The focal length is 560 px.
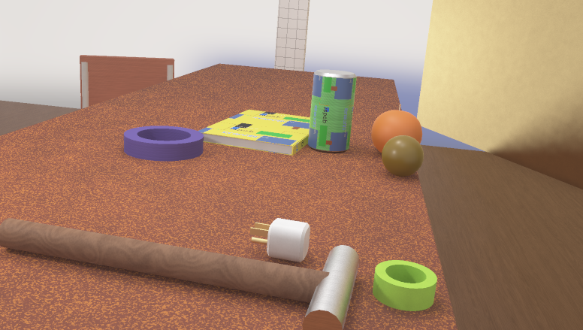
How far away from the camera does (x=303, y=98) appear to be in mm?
1367

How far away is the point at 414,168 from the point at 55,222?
44.9cm

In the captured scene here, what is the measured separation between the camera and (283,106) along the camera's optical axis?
124.5 cm

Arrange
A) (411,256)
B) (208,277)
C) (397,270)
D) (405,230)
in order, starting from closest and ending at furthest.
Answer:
(208,277), (397,270), (411,256), (405,230)

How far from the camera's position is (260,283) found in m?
0.423

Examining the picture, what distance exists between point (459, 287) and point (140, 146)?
6.694 feet

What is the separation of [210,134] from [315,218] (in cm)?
33.1

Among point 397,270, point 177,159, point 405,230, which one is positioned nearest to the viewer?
point 397,270

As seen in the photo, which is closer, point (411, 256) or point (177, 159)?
point (411, 256)

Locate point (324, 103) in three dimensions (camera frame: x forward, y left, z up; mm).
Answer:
(852, -49, 93)

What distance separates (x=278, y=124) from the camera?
98.1cm

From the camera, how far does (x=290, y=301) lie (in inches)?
16.89

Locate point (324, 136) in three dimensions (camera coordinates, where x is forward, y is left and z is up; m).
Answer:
(0.864, -0.050, 0.044)

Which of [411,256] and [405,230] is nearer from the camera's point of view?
[411,256]

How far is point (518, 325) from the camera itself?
2.210 meters

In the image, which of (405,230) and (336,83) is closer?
(405,230)

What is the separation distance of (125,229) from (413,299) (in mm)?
275

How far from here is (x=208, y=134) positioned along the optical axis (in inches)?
34.57

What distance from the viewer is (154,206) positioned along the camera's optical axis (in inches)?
23.59

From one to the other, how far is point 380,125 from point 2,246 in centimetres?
55.3

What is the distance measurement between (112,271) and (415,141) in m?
0.453

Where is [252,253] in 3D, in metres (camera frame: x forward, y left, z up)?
(0.506, 0.035, -0.079)

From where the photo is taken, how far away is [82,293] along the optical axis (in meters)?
0.417
